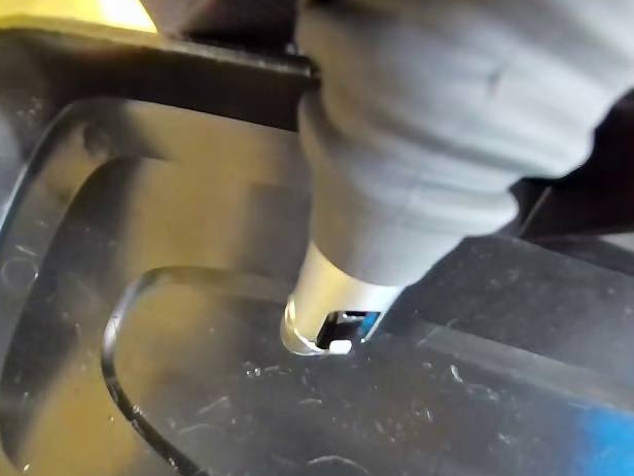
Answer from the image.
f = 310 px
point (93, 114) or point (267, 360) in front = point (267, 360)
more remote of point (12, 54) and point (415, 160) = point (12, 54)
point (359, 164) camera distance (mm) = 79
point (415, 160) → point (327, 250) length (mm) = 41
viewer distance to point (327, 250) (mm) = 104
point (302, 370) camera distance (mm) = 165
